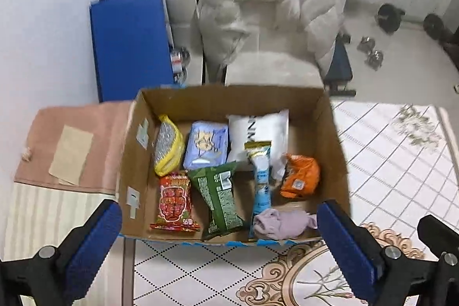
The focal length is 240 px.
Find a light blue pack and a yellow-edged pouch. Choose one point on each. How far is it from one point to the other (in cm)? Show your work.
Light blue pack: pixel (207, 143), depth ~ 41.8 cm
Yellow-edged pouch: pixel (166, 145), depth ~ 39.4 cm
Gap across the image ~ 6.6 cm
Depth gap = 41.8 - 39.4 = 2.4 cm
Distance = sqrt(gap across the image**2 + depth gap**2) = sqrt(6.6**2 + 2.4**2) = 7.0 cm
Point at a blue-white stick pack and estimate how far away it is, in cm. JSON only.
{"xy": [262, 178], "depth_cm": 35.2}
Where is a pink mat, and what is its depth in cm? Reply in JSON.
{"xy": [113, 142], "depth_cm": 46.8}
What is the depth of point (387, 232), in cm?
34.5
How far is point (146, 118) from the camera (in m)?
0.42
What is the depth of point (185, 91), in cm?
39.8
